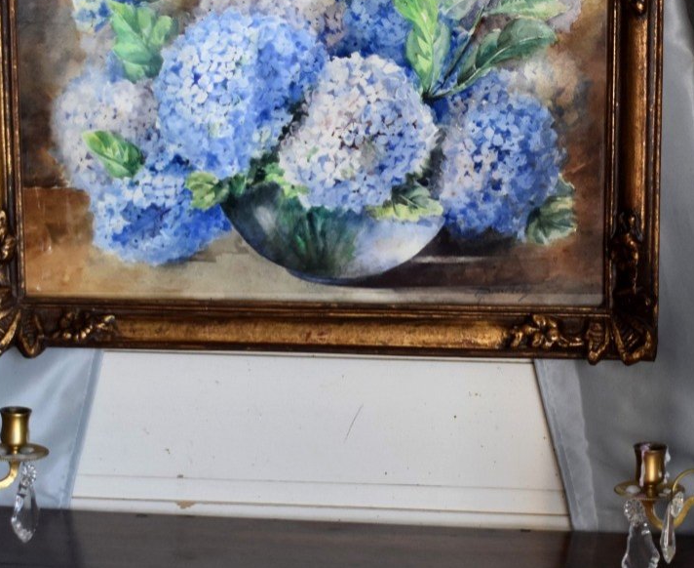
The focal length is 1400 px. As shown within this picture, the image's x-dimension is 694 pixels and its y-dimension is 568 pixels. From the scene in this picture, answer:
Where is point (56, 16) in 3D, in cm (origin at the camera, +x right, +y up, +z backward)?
(-51, 47, -243)

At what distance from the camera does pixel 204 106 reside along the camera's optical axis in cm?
242

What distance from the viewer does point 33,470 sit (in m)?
2.11

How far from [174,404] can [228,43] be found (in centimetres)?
65

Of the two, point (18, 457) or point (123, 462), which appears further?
point (123, 462)

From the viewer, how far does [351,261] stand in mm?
2443

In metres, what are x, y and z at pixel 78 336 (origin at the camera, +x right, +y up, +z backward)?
(-0.48, -0.09, -2.47)

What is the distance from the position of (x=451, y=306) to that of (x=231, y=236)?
40 centimetres

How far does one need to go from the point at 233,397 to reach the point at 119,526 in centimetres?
31

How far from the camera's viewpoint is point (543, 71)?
2.38 metres

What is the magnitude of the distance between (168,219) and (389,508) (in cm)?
65

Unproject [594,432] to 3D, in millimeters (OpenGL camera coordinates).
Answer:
(429, -258, -2445)

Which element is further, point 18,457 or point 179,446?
point 179,446

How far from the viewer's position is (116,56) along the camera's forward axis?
243 centimetres

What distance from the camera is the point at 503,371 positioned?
8.18ft

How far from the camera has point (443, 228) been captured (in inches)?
95.4

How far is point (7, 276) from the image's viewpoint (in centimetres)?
248

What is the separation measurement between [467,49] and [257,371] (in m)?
0.68

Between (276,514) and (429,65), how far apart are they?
0.85 meters

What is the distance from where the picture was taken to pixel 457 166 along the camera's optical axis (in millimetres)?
2404
